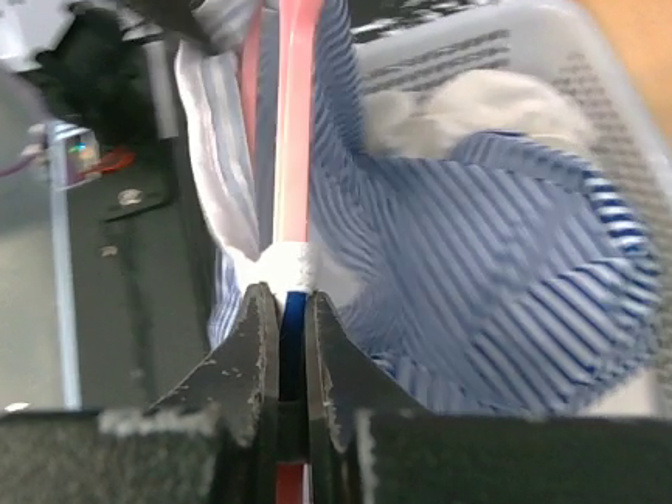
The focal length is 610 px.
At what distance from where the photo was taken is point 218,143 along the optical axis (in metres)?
0.18

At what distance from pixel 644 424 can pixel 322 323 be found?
0.272 feet

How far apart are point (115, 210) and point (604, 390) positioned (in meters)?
0.43

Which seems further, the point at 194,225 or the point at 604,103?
the point at 194,225

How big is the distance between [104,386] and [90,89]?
0.804 feet

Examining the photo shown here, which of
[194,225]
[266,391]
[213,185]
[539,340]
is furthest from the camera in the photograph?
[194,225]

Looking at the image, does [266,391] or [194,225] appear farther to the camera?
[194,225]

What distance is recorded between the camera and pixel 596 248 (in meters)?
0.36

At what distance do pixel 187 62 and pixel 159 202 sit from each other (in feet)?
1.20

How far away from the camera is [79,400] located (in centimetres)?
50.3

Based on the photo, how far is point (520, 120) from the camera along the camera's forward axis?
1.415 feet

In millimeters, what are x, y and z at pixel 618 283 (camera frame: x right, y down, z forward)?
(161, 17, 356)

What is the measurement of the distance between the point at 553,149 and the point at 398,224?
110 millimetres

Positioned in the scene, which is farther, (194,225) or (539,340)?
(194,225)

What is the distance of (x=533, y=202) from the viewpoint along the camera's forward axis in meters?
0.37

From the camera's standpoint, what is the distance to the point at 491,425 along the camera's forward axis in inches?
1.36

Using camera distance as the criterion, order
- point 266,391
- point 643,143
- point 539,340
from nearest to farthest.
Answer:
point 266,391 → point 539,340 → point 643,143

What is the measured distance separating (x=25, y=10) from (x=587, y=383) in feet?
1.46

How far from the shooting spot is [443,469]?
3.5 cm

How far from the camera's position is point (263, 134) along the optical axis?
190 millimetres

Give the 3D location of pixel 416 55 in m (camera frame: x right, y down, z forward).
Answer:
(0.060, -0.147, 0.449)

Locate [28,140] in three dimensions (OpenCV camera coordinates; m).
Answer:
(-0.321, -0.116, 0.610)

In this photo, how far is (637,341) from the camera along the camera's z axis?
36.2 cm
